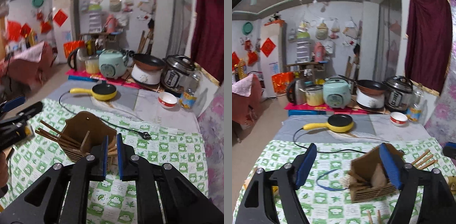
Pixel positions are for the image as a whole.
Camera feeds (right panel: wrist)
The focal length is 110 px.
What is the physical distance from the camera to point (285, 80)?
1.539 metres

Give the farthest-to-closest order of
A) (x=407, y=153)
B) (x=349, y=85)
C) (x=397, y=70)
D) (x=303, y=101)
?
(x=397, y=70), (x=303, y=101), (x=349, y=85), (x=407, y=153)

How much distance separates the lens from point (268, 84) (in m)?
1.912

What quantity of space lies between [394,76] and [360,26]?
1608mm

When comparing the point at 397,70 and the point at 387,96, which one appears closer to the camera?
the point at 387,96

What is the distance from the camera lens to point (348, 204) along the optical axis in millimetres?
227

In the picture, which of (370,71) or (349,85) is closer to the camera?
(349,85)

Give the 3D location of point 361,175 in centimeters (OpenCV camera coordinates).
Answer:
(4.5, 16.7, 24.0)

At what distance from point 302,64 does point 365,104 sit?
1531 mm

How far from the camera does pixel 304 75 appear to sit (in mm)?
1719

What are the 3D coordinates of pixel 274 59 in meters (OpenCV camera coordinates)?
(-1.408, -1.078, 1.612)

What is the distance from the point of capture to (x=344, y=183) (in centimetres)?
28.5

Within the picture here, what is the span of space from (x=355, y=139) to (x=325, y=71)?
179.1 cm

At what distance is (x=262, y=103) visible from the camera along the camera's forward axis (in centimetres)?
189.7

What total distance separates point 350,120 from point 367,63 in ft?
5.676

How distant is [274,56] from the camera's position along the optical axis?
5.185ft

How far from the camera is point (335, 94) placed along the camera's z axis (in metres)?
0.722
